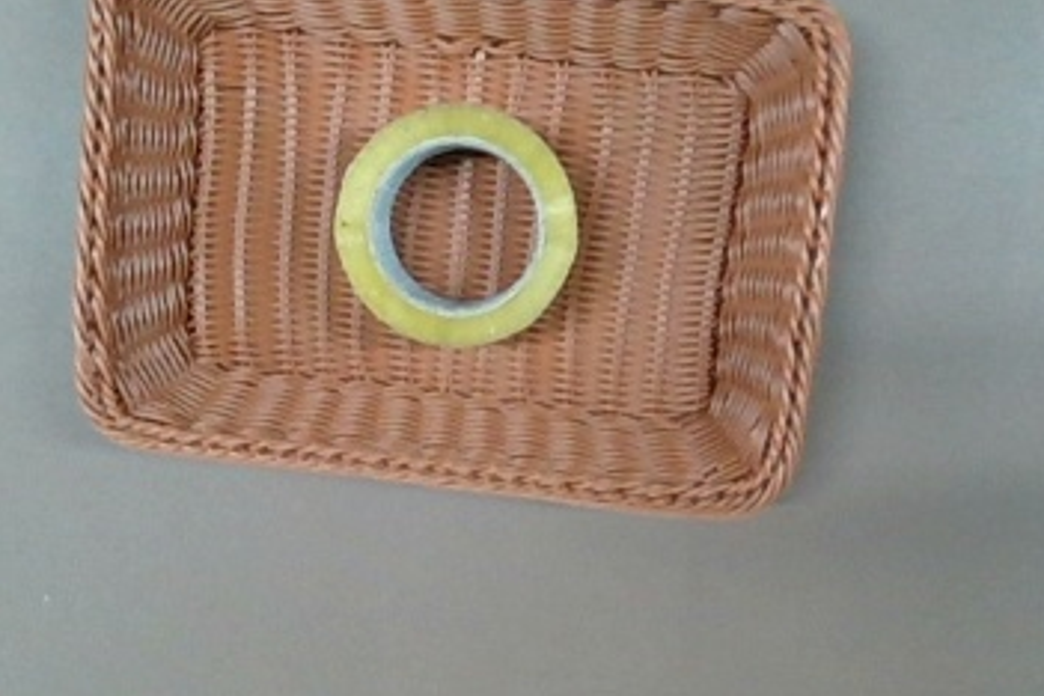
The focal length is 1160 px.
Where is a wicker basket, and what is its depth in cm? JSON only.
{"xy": [260, 49], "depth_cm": 57.7}
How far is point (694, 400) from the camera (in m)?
0.599
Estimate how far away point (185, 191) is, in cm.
58.6
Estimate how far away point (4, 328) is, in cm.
60.2
